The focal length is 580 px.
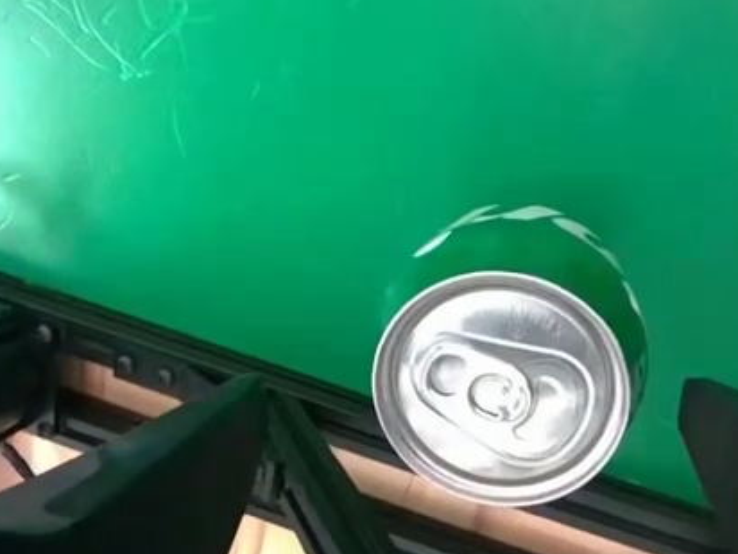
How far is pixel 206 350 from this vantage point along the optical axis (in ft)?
0.881

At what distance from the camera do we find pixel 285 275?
25.4cm

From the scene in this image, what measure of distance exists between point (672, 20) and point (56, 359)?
11.64 inches

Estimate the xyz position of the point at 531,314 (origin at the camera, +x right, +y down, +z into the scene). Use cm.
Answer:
(3.1, 0.7, 10.7)

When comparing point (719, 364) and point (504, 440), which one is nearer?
point (504, 440)

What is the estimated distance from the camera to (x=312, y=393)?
0.255 meters

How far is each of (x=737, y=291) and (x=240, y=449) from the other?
0.195m

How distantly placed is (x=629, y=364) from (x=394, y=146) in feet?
0.466

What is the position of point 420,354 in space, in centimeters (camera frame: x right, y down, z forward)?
(1.0, 1.5, 11.5)

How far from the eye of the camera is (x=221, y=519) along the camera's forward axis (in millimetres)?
88

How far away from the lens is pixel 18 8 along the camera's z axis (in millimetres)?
253

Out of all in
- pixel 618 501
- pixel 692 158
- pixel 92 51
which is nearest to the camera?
pixel 692 158

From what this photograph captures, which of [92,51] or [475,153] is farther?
[92,51]

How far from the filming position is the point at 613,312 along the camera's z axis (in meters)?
0.109

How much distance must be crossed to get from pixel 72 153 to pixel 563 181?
0.683 ft

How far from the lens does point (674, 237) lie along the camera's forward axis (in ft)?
0.679

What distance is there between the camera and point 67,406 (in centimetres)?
28.8

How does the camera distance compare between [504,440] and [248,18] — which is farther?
[248,18]

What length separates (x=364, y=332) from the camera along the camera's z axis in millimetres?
250

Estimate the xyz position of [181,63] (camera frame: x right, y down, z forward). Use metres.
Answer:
(-0.074, -0.085, 0.241)

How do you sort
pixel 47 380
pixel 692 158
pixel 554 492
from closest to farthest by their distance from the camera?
pixel 554 492 → pixel 692 158 → pixel 47 380

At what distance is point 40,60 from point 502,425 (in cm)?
24.8

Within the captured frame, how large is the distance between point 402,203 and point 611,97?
0.086 meters
